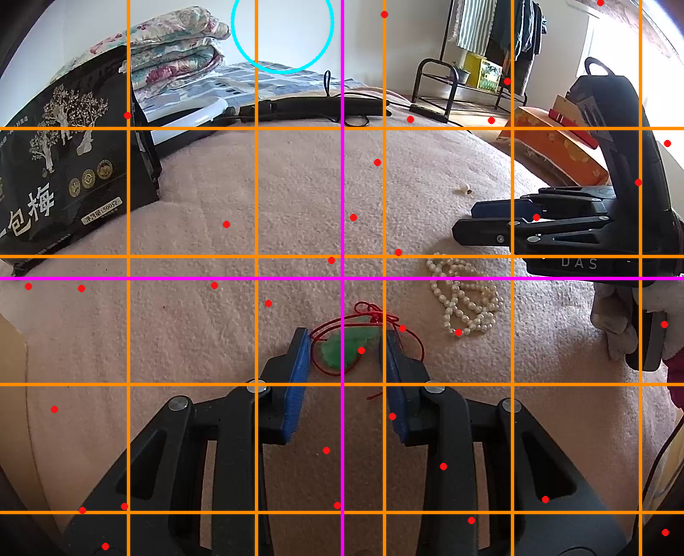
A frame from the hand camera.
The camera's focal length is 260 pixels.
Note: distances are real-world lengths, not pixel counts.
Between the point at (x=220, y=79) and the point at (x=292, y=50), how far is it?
Around 803 mm.
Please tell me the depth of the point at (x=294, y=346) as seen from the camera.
Around 101 mm.
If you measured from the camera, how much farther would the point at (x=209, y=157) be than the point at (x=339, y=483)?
Around 153 mm.
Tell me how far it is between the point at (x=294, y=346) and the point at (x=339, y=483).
Around 61 mm.
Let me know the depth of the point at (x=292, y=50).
Around 1092 mm.
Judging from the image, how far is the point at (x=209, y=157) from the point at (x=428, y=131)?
Around 279 mm.
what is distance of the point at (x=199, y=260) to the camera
Around 146 mm.
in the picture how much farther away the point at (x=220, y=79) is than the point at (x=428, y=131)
Around 294 mm.
